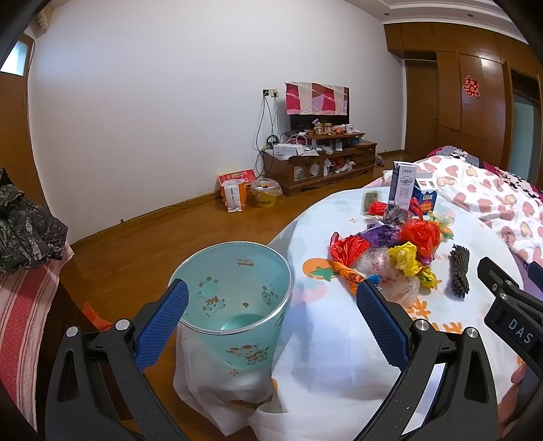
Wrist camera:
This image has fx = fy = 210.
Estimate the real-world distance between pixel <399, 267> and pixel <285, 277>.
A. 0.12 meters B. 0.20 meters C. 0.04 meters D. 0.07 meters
B
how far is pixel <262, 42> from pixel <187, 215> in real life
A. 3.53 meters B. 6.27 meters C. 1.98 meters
C
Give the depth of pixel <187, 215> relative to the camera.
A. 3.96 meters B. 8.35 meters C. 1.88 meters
C
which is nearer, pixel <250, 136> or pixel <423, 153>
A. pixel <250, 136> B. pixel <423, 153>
A
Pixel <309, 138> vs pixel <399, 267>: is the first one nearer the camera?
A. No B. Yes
A
